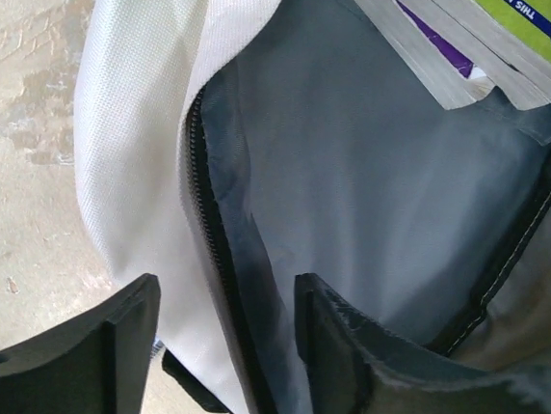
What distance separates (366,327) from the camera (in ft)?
0.32

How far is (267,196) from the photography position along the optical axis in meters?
0.23

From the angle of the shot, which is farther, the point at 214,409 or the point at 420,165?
the point at 420,165

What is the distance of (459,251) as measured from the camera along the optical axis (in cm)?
26.0

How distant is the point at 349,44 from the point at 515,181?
0.441 feet

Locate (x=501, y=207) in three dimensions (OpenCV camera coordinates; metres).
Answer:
(0.140, 0.001, 0.264)

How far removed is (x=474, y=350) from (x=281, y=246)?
5.43 inches

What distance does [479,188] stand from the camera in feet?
0.85

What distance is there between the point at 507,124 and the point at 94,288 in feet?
0.85

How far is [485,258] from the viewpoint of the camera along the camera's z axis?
0.865 feet

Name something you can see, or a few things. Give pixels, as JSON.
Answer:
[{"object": "cream fabric", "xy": [138, 123]}]

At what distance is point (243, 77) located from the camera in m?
0.23

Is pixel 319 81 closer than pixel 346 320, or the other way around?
pixel 346 320

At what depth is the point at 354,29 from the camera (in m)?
0.24

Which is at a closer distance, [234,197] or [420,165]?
[234,197]

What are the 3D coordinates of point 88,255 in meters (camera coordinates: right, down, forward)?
(-0.101, 0.026, 0.217)

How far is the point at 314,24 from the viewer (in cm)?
23.4

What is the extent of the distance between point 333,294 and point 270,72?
14.8cm
